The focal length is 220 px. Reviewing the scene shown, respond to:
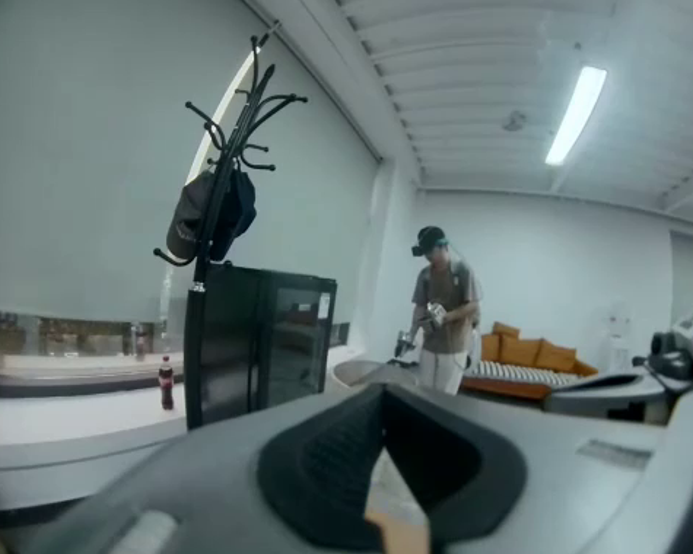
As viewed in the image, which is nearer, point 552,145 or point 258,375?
point 258,375

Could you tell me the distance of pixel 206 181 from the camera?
0.555 meters

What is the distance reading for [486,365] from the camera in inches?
78.34

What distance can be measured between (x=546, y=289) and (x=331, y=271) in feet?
8.266

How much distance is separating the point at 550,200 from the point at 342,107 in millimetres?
2755

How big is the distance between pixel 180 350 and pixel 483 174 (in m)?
3.503

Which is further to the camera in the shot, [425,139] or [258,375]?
[425,139]

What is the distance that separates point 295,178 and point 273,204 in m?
0.261

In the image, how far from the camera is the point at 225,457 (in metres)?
0.058

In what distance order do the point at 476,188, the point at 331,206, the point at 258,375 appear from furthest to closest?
the point at 476,188, the point at 331,206, the point at 258,375

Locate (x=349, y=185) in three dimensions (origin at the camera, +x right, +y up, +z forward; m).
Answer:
(0.016, 0.820, 1.890)

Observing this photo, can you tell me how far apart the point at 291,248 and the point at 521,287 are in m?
2.610

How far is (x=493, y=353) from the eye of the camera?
214.3 centimetres

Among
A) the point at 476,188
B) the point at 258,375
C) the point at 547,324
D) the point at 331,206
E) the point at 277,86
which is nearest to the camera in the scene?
the point at 258,375

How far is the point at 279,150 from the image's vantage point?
3.987 feet

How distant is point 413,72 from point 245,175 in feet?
5.733

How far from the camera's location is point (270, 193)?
122.5 cm

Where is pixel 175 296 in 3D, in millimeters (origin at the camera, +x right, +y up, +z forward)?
(-775, -91, 885)

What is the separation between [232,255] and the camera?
3.556 feet

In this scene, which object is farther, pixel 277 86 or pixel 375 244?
pixel 375 244

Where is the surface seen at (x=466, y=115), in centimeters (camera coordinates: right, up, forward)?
(110.2, 155.6, 161.9)

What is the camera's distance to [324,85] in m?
1.367

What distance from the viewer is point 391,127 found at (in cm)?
183.0
